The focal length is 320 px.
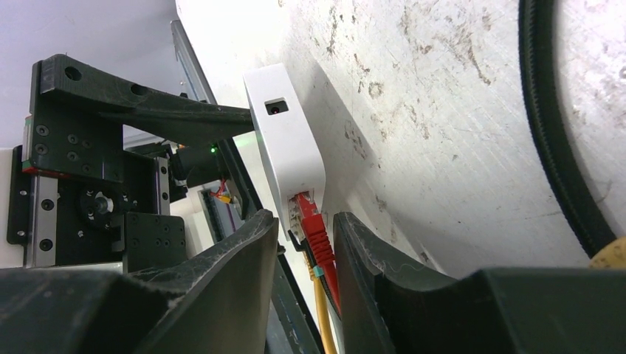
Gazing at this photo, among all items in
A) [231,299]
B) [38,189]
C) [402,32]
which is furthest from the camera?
[38,189]

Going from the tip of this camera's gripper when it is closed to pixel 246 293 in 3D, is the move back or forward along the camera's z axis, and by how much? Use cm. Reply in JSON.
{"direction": "back", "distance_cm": 6.6}

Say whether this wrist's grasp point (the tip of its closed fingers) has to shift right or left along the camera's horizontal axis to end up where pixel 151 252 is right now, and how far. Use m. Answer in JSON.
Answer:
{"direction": "left", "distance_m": 0.099}

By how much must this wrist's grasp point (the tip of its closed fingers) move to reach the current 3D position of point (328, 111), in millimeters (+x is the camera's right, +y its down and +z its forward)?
(13, -55, 31)

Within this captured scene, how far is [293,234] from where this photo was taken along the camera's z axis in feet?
0.534

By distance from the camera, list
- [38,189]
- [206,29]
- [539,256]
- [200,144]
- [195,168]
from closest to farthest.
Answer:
1. [539,256]
2. [38,189]
3. [200,144]
4. [206,29]
5. [195,168]

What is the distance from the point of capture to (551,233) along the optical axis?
0.290ft

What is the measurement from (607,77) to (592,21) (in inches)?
0.50

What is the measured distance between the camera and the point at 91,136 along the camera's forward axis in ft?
0.597

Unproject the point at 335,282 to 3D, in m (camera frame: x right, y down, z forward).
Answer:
(0.011, 0.047, 0.142)

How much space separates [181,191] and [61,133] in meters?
0.307

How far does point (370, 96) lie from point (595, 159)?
86mm

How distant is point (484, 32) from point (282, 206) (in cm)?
10.3

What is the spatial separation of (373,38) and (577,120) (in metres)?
0.080

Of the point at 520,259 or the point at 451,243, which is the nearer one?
the point at 520,259

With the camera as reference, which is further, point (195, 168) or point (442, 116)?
point (195, 168)

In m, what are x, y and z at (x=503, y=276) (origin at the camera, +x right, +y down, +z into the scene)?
(0.020, 0.010, 0.033)

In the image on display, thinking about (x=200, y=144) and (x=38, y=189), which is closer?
(x=38, y=189)

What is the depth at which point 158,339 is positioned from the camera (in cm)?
4.2

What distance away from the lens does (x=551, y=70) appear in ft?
0.253

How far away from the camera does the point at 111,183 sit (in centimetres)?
19.0

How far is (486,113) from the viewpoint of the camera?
9.6 centimetres

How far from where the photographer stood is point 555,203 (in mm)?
85

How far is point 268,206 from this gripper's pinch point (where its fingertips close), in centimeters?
21.6

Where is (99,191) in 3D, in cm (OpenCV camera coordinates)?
(-12.7, 0.9, 19.1)

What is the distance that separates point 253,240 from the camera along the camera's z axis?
10.0cm

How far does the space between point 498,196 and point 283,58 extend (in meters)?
0.161
